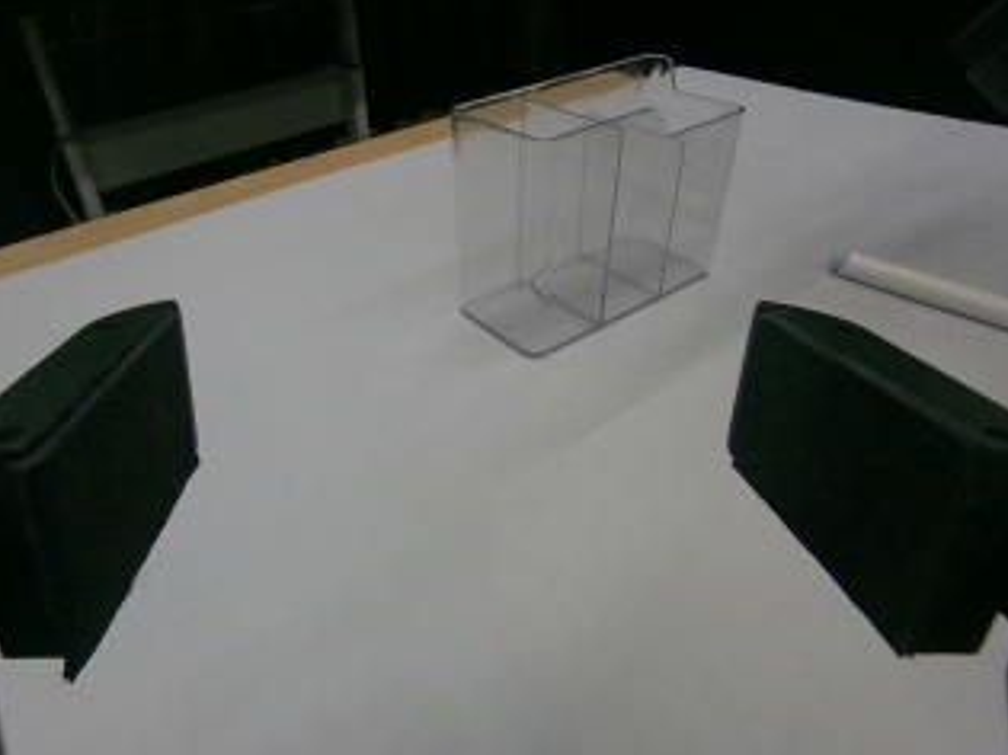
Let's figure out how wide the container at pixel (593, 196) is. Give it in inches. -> 5.3
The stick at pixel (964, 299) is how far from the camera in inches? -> 12.7
